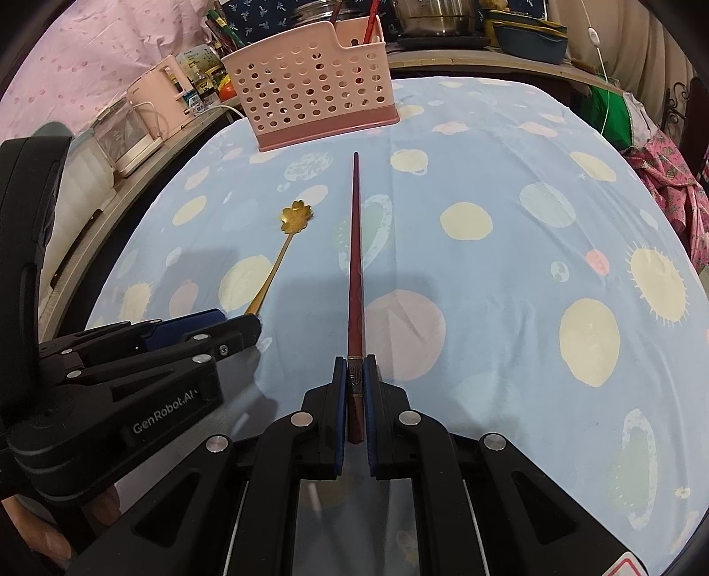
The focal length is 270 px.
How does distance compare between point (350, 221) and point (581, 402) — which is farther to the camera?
point (350, 221)

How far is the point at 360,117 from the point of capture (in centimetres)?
27.2

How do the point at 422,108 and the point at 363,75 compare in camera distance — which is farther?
the point at 422,108

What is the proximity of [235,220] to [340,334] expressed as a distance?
16.3cm

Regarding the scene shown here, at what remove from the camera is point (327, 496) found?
0.099 metres

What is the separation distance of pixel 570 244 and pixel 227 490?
0.208 m

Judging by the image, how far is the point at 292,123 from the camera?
277 millimetres

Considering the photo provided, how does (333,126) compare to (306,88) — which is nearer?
(306,88)

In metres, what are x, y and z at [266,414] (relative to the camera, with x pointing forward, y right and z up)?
(0.127, -0.046, -0.060)

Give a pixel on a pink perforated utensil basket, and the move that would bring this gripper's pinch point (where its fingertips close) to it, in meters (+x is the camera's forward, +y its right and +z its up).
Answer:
(309,92), offset (0.117, -0.054, 0.271)

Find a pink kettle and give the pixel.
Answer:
(155, 102)

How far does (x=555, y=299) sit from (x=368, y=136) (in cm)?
24.3

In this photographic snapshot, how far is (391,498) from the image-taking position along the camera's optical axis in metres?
0.094

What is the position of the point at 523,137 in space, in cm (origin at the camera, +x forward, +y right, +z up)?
(20.9, 17.4, 16.7)

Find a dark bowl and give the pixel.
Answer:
[527, 35]

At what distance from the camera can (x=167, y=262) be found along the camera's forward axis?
230 mm

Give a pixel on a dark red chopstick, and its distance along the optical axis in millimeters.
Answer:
[354, 265], 160 millimeters

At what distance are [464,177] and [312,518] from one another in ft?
0.785

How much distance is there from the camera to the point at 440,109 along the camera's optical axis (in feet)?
0.906

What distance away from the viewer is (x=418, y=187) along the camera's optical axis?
7.57 inches

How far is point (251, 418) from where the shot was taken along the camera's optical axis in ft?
0.419
